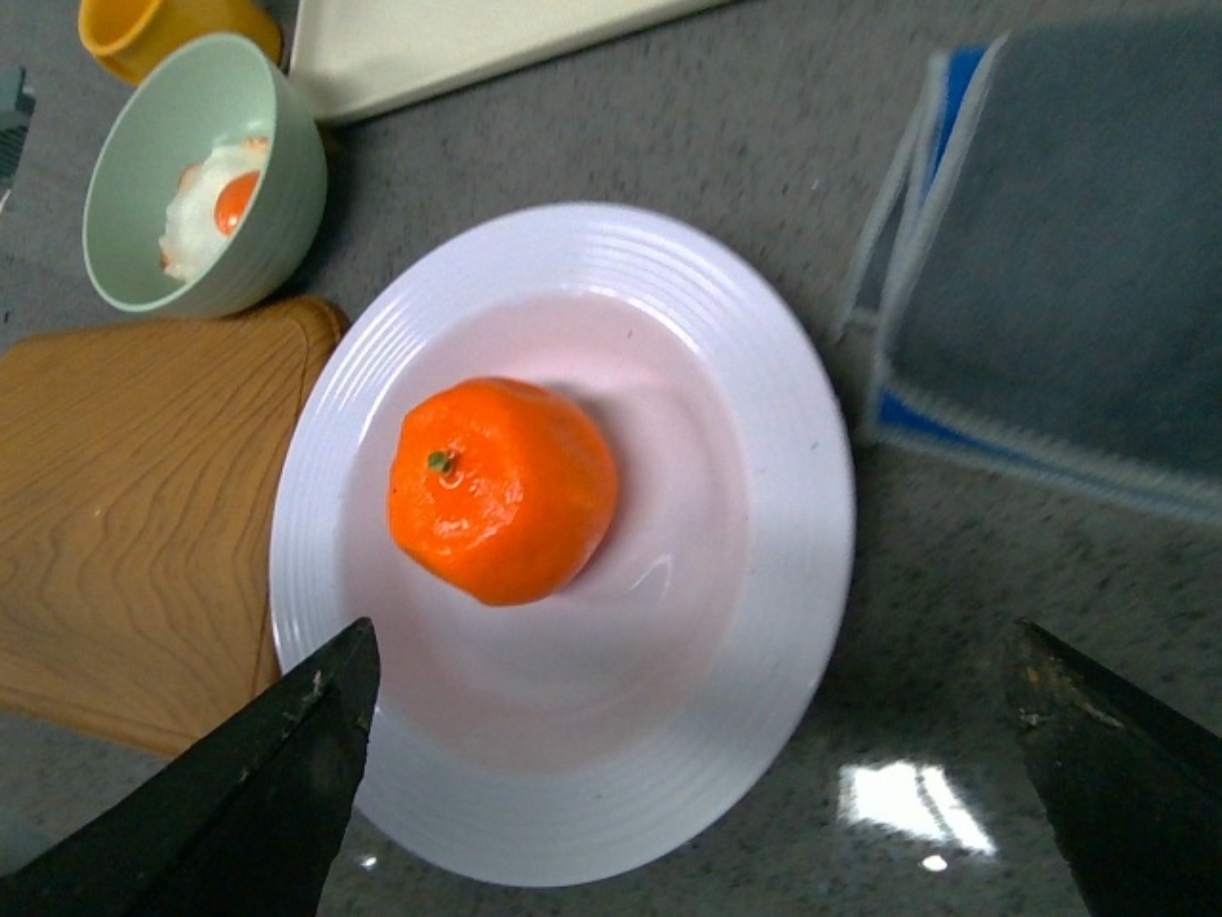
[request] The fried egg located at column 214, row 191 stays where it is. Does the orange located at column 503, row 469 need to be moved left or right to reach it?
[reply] left
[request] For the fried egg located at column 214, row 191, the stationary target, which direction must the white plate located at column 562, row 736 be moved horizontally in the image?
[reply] left
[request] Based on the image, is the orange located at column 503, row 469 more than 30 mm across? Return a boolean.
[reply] true
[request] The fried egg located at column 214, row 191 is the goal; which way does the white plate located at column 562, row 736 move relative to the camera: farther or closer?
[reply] farther
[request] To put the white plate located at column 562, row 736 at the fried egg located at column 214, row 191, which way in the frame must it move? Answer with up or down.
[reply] up
